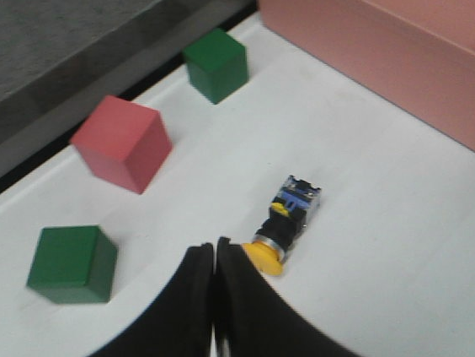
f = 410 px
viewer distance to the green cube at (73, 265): 31.9 centimeters
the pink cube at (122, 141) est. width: 8.1 centimeters
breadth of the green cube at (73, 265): 6.4 centimeters
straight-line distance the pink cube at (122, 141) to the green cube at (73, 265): 11.2 centimeters
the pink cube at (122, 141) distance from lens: 36.4 centimeters
